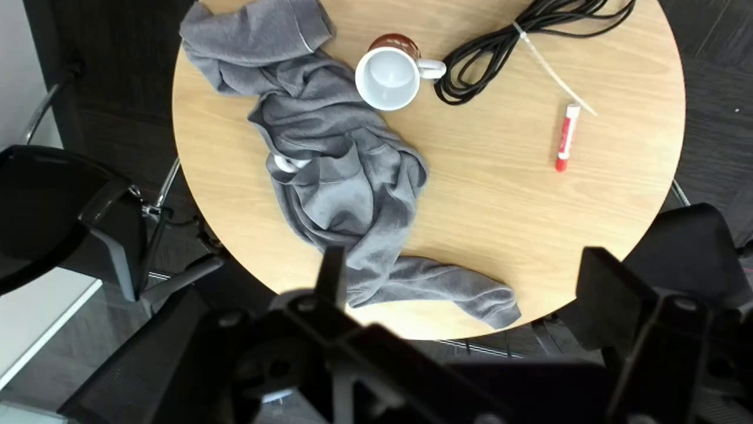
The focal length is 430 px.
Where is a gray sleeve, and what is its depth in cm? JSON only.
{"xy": [446, 288], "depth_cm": 89.3}
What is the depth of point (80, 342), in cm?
269.8
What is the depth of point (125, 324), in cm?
253.9
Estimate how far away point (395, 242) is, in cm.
80.0
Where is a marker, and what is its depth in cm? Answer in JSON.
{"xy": [566, 139], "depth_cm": 71.4}
